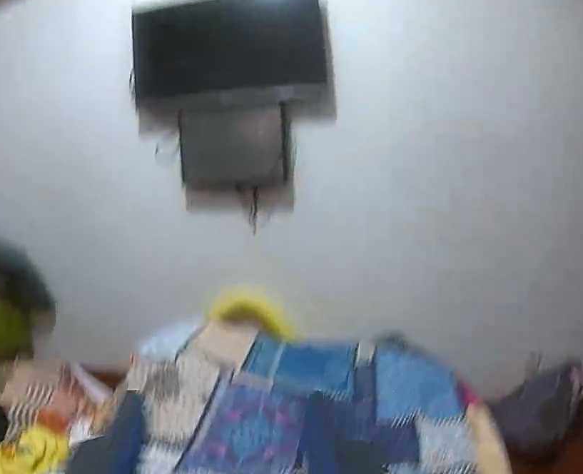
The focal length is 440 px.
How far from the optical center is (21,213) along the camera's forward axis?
1.74m

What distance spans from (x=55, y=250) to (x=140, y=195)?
0.49 metres

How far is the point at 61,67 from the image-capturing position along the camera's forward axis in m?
1.63

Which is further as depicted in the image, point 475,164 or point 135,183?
point 135,183

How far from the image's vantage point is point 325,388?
0.91m

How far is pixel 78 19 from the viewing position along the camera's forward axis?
5.232 feet

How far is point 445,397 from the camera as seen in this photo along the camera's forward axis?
837 millimetres

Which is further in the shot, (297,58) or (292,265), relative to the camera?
(292,265)

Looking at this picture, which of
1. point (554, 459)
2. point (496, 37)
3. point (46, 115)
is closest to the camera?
point (554, 459)

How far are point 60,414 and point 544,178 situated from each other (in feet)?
6.01

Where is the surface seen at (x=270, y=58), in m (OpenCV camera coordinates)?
(-0.054, -0.640, 1.489)

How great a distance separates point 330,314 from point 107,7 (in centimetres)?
156.7

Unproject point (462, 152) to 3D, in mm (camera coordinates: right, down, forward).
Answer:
(637, -322, 1535)

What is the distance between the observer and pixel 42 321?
179.4 centimetres

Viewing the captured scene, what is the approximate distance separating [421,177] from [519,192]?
40.5cm

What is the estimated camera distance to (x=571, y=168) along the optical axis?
58.63 inches

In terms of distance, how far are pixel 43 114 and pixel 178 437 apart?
1.59 meters

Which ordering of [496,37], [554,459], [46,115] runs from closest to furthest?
[554,459], [496,37], [46,115]

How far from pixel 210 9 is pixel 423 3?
2.609 ft

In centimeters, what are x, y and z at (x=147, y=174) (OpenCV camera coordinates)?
(-55.7, -25.4, 166.1)

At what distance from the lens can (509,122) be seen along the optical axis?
149.6cm

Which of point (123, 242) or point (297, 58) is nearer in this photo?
point (297, 58)

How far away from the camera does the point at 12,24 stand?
1.62m
